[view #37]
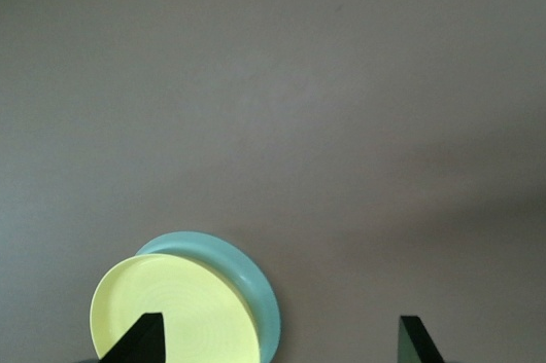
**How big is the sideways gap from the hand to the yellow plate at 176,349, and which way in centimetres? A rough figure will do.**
left 13 cm

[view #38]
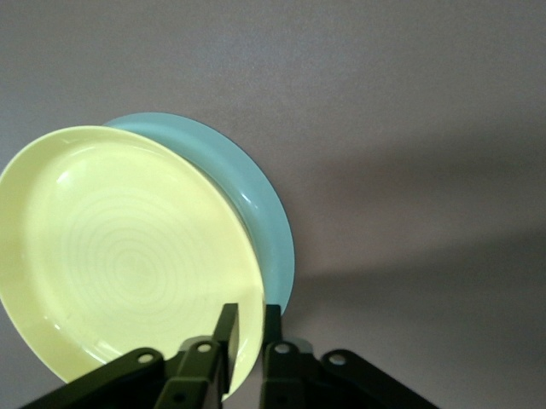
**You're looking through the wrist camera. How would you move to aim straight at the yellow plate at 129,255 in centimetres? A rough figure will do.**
left 8 cm and up 2 cm

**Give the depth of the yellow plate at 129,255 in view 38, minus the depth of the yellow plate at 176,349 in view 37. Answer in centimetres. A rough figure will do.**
-21 cm

